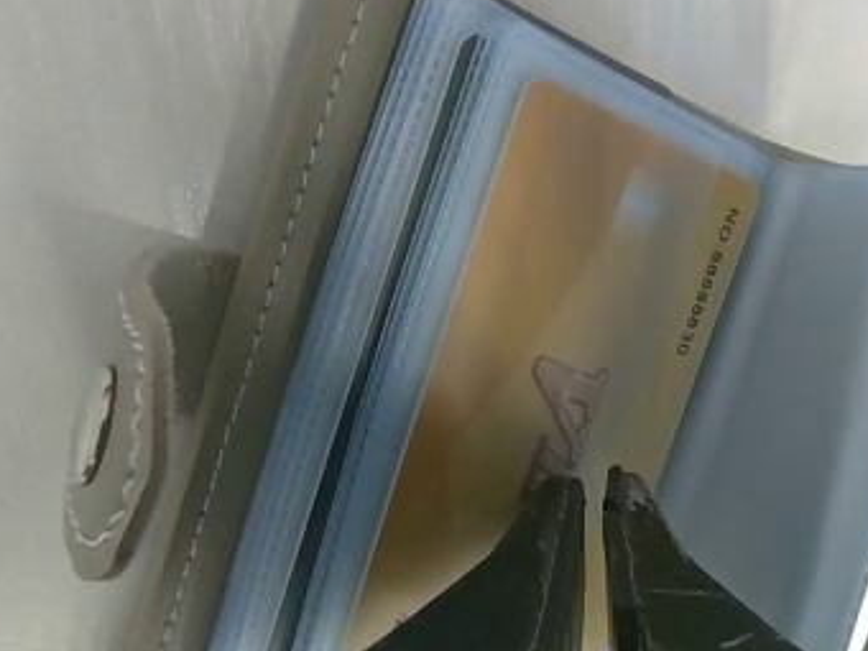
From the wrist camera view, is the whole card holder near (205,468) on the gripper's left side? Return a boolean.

true

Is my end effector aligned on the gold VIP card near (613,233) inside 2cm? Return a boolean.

false

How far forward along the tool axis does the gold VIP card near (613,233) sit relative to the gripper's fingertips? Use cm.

2.5cm

